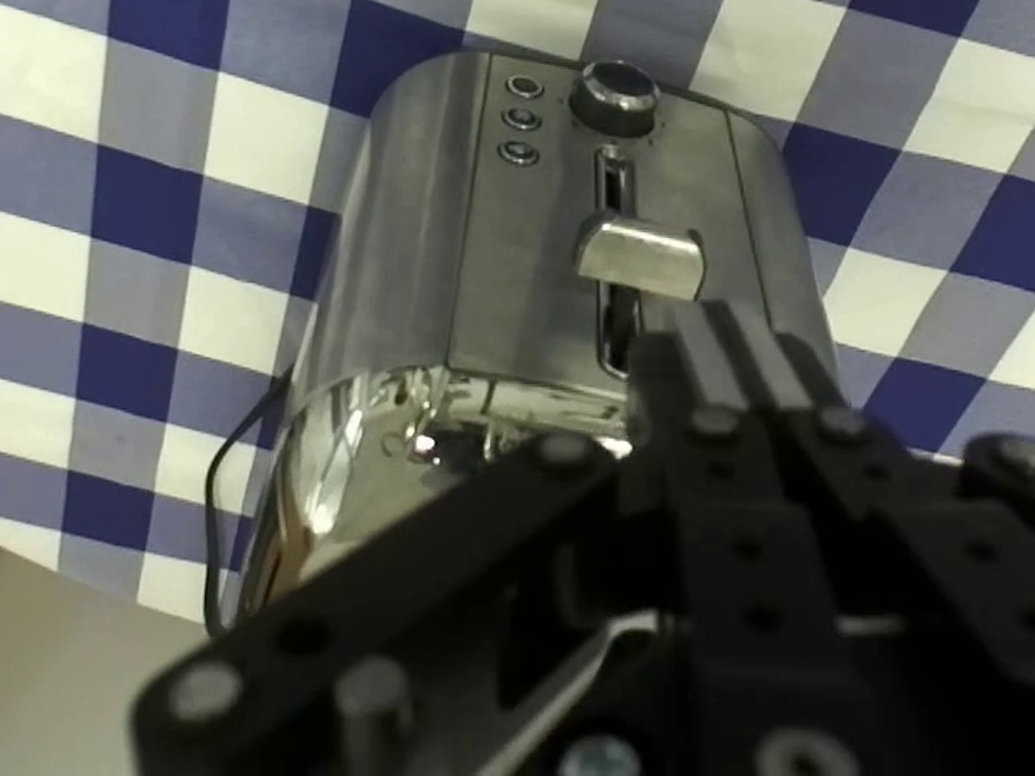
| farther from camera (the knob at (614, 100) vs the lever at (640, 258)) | the knob |
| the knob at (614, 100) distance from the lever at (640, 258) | 8.4 cm |
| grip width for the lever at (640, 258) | 1.7 cm |
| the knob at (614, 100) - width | 2.6 cm |
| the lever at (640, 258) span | 3.1 cm |
